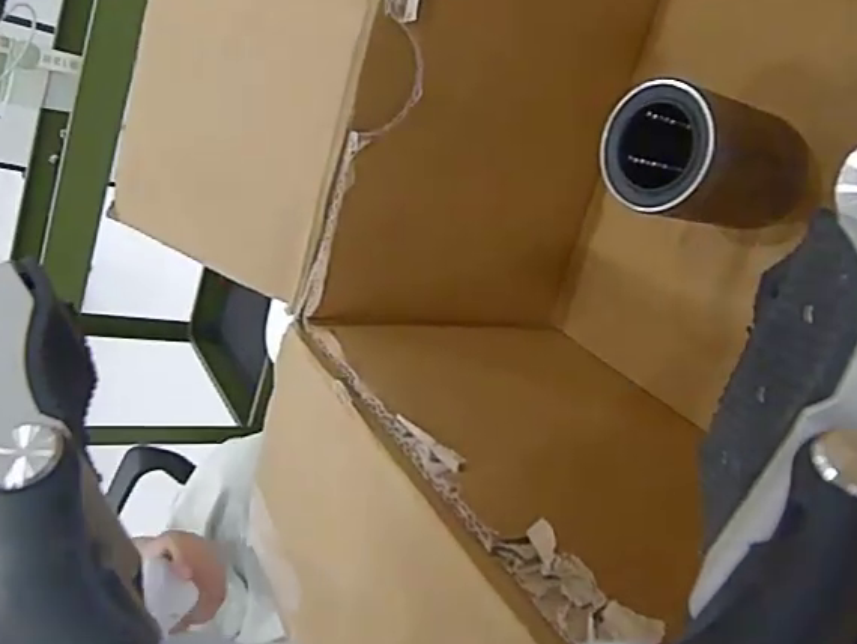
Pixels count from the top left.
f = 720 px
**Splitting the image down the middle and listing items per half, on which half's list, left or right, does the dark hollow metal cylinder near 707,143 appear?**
right

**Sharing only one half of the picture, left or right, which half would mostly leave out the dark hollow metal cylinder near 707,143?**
left

